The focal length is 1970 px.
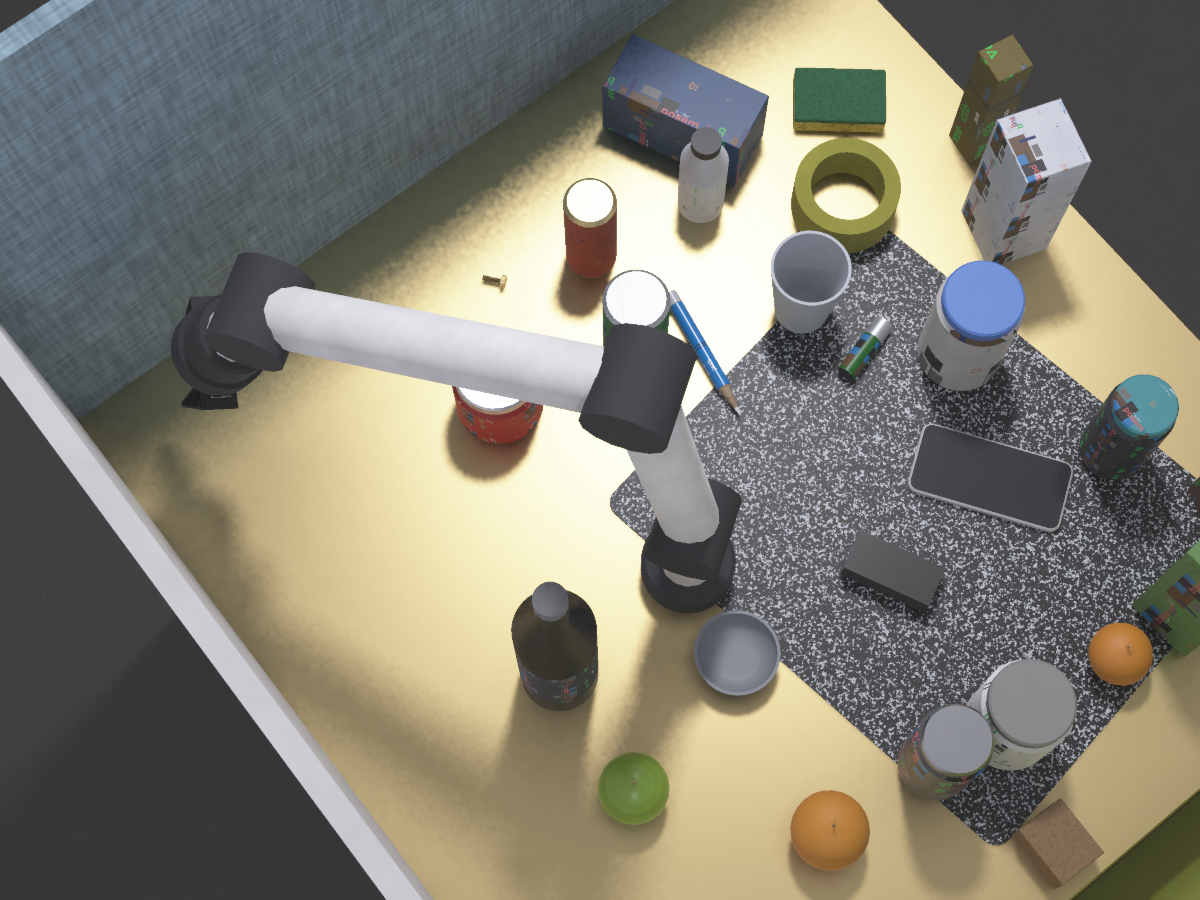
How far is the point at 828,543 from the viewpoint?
76.95 inches

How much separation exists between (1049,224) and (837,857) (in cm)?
66.9

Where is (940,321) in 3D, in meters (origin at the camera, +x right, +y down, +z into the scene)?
(0.326, -0.123, 1.888)

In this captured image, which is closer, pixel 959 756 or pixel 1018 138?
pixel 959 756

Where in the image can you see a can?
(590,227)

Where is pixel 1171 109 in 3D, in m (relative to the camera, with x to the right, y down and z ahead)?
(0.849, -0.506, 2.929)

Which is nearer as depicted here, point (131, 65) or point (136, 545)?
point (136, 545)

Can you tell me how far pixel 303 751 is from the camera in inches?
55.93

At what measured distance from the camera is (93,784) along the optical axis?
2.630 meters

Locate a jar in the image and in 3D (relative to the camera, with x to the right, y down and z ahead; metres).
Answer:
(946, 751), at (0.307, 0.267, 1.747)

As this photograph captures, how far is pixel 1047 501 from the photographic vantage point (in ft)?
6.423

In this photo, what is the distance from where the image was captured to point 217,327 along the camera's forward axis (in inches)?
63.91

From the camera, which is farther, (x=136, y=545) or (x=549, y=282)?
(x=549, y=282)

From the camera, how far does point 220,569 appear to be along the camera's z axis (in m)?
1.952

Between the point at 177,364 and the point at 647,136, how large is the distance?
1.925ft

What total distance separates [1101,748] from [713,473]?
0.460 m

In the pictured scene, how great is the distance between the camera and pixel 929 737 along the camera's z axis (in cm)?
175.1

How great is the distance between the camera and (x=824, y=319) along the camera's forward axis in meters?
2.000

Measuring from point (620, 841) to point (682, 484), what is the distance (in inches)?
16.47
